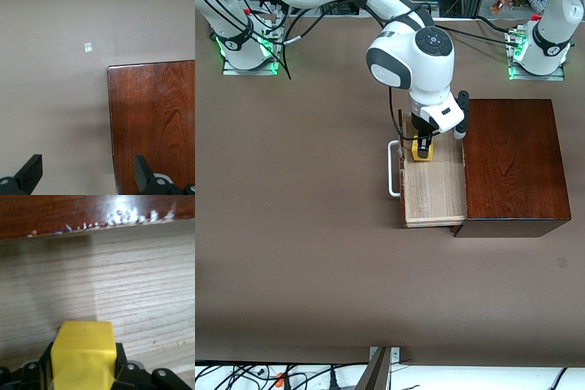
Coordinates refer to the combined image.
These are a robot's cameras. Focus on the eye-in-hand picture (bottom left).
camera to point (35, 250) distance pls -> 7.2 inches.
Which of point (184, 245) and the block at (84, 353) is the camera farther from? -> Point (184, 245).
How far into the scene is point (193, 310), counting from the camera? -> 8.7 inches.
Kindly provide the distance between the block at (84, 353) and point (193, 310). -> 6.4 inches.
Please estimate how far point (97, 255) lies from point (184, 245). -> 4.2 inches.
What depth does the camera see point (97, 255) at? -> 7.5 inches.
